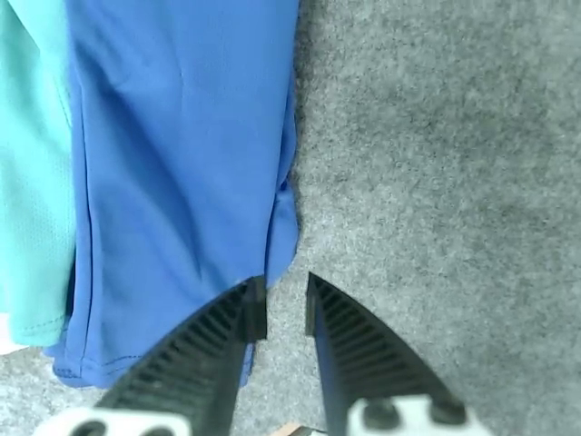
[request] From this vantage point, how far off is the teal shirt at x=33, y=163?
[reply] 5.7 inches.
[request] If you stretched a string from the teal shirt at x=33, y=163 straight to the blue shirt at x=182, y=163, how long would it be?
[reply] 2.0 inches.
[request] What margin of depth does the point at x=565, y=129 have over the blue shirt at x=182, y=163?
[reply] 1.7 inches.
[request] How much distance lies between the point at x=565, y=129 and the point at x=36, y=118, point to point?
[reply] 9.3 inches.
